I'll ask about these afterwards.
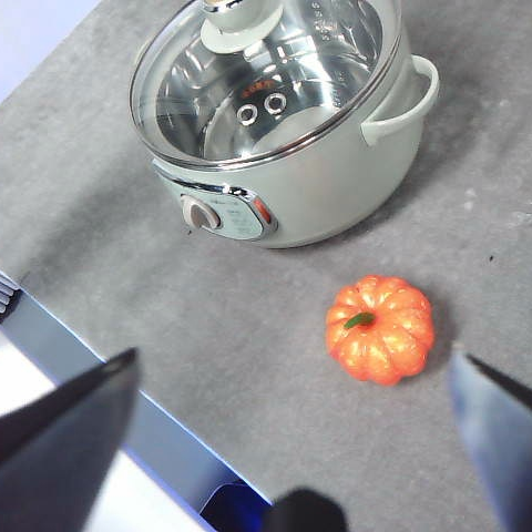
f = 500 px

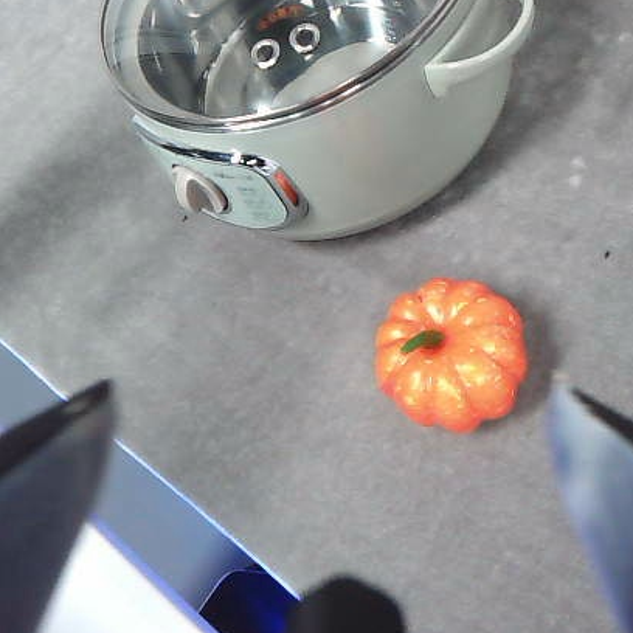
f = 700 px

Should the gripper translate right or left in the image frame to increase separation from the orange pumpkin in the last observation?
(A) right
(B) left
(B) left
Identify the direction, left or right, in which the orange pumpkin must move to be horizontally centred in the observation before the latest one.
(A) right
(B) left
(B) left
